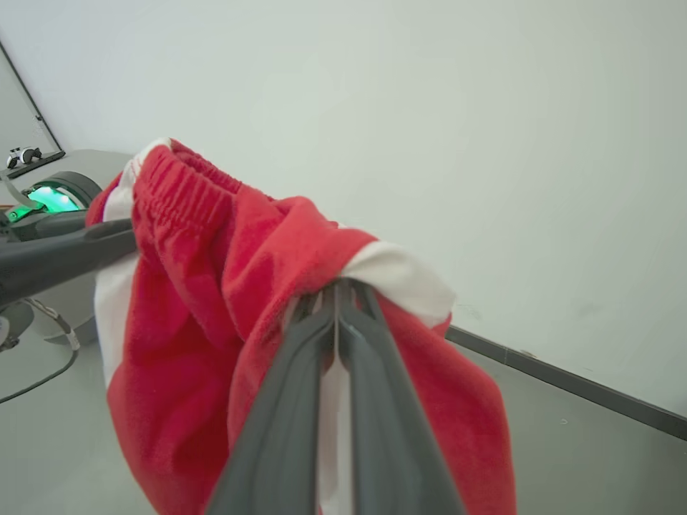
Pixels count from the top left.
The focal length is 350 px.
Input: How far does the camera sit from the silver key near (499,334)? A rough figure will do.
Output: silver key not found
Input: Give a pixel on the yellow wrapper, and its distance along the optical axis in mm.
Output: can't see any yellow wrapper
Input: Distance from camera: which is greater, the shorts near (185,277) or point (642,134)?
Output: point (642,134)
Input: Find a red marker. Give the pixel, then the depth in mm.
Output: not in view
